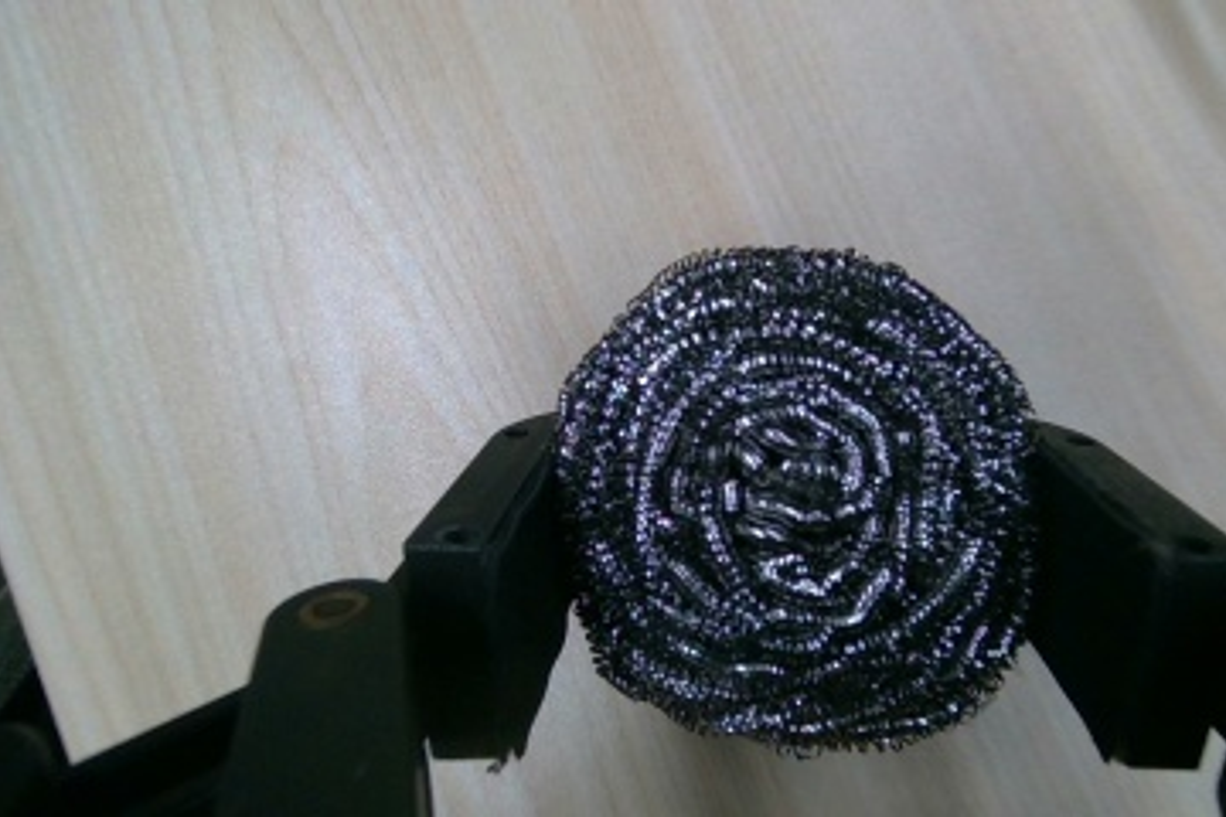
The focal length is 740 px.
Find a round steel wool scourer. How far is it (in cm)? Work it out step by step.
Position in the image: (791, 444)
Edge pixels: (793, 250), (793, 750)
Apparent size = 750 - 250 = 500 px
True size ~ 5.5 cm
Distance = focal length * true size / apparent size = 740 * 5.5 / 500 = 8.1 cm
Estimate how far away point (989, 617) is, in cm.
8.1
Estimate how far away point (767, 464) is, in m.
0.08
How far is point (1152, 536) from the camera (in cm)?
6.8
